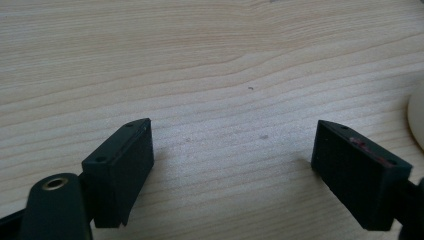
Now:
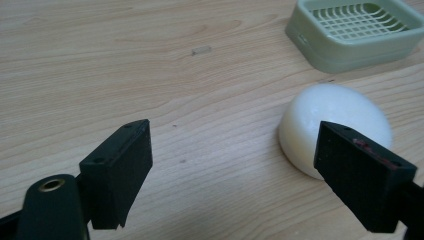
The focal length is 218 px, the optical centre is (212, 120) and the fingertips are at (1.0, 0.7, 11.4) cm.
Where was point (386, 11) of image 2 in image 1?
out of view
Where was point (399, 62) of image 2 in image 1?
out of view
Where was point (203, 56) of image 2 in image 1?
[285, 4]
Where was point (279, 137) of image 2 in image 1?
[407, 119]
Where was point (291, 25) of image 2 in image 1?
out of view
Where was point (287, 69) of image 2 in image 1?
[407, 27]
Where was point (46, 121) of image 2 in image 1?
[87, 67]
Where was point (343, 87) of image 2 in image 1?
out of view
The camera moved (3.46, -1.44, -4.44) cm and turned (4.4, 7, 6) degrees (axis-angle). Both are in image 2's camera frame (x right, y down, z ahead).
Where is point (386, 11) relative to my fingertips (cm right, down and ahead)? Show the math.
In image 1: out of view, so can't triangulate
Depth by eye ≈ 24.3 cm
Right of the camera ≈ 19.7 cm
Down from the camera ≈ -12.3 cm
Offset = (right, down, depth) - fingertips = (19.7, -12.3, 24.3) - (1.0, 0.7, 11.4) = (18.7, -13.0, 12.9) cm
Between the fingers? no
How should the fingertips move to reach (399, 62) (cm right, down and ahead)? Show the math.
In image 1: out of view, so can't triangulate
Depth by eye ≈ 22.9 cm
Right of the camera ≈ 19.9 cm
Down from the camera ≈ -6.1 cm
Offset = (right, down, depth) - fingertips = (19.9, -6.1, 22.9) - (1.0, 0.7, 11.4) = (18.9, -6.8, 11.5) cm
Between the fingers? no
